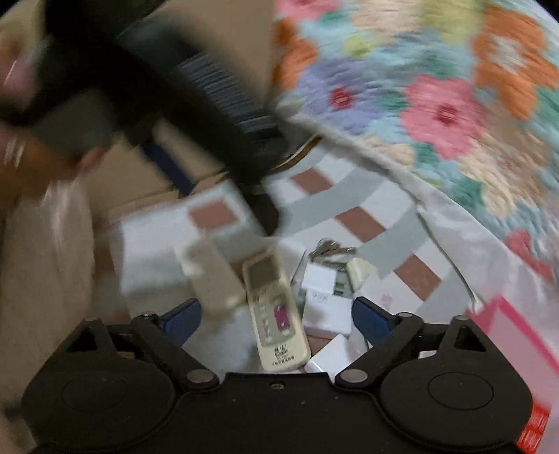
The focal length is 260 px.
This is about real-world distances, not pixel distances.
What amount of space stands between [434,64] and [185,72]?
467mm

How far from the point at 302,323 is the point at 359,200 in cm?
29.1

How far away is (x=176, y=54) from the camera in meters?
0.06

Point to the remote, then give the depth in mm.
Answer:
(275, 314), 273 mm

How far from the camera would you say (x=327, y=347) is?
0.25 metres

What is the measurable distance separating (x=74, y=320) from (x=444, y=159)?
0.57m

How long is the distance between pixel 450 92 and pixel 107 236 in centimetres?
62.4

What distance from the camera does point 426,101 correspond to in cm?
35.3

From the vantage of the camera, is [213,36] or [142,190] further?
[142,190]

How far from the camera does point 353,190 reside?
480mm

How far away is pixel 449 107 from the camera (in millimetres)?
330

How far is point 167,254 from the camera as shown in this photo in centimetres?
34.3

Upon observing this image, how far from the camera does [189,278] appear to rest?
1.007ft

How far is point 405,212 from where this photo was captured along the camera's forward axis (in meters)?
0.43

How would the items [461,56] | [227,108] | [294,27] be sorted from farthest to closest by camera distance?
1. [294,27]
2. [461,56]
3. [227,108]

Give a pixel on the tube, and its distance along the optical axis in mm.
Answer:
(209,275), 312 mm

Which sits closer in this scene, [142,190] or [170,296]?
[170,296]

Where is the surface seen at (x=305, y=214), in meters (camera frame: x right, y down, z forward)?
(0.049, -0.046, 0.431)

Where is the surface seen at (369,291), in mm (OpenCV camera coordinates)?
(103, 54, 274)
